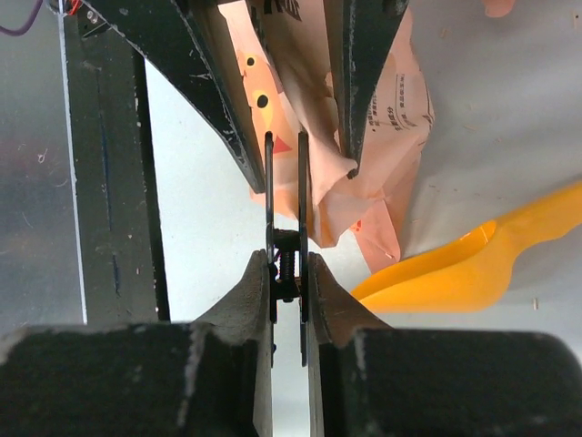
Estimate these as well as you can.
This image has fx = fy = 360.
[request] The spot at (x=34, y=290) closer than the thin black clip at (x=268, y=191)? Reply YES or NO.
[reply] NO
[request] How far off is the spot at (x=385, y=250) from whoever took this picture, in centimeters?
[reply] 27.8 centimeters
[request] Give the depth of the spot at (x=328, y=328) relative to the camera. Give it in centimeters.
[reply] 7.5 centimeters
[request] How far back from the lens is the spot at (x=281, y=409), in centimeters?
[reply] 32.2 centimeters
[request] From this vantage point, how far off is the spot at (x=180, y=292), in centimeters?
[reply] 37.8 centimeters
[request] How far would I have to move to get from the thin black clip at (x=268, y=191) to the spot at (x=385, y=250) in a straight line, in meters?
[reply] 0.158 meters
